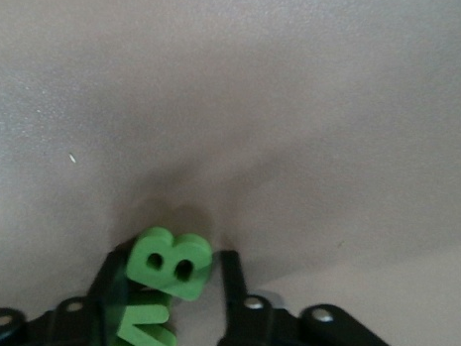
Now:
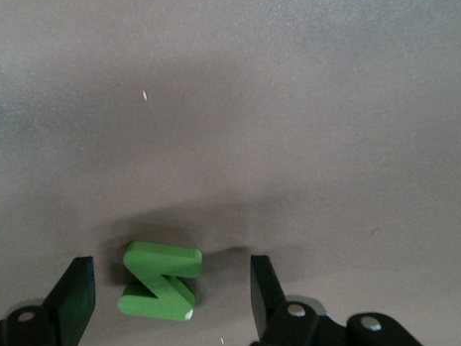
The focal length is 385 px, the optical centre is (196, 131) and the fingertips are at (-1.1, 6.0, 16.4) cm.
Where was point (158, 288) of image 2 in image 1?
[133, 337]
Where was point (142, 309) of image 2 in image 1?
out of view
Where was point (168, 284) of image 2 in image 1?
[143, 333]
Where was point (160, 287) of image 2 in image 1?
[135, 336]
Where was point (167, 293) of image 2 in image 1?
[143, 341]
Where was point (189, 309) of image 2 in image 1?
out of view
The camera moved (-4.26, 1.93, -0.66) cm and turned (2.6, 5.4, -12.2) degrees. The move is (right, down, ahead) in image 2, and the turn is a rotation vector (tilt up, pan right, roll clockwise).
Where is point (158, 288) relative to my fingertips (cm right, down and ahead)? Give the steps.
Same point in image 1: (133, 337)
Lens distortion: small
With the camera's turn undone = (133, 337) rotated by (-2.6, -5.4, 12.2) degrees = (47, 343)
Disparity in x = 47 − 158 = -111 px
Pixels from centre = 47 − 196 = -149 px
Depth = (focal length × move right − pixels from centre × move ahead) ÷ disparity = (385 × (-4.26) − (-149) × (-0.66)) ÷ (-111) = (-1640.1 − 98.34) ÷ (-111) = -1738.44 ÷ (-111) = 15.7 cm
Right of the camera = (x − centre x) × depth ÷ focal length = (158 − 196) × 15.7 ÷ 385 = -1.5 cm
Down from the camera = (y − centre y) × depth ÷ focal length = (288 − 131) × 15.7 ÷ 385 = 6.4 cm
Offset = (right, down, depth) − fingertips = (-1.5, 6.4, 15.7) − (-1.1, 6.0, 16.4) = (-0.4, 0.4, -0.7) cm
Would the fingertips close on that exact spot? yes
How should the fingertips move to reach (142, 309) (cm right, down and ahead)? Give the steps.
Same point in image 1: out of view, so can't triangulate
Depth by eye ≈ 15.9 cm
Right of the camera = (x − centre x) × depth ÷ focal length = (142 − 196) × 15.9 ÷ 385 = -2.2 cm
Down from the camera = (y − centre y) × depth ÷ focal length = (309 − 131) × 15.9 ÷ 385 = 7.4 cm
Offset = (right, down, depth) − fingertips = (-2.2, 7.4, 15.9) − (-1.1, 6.0, 16.4) = (-1.1, 1.4, -0.5) cm
Would the fingertips close on that exact spot? maybe
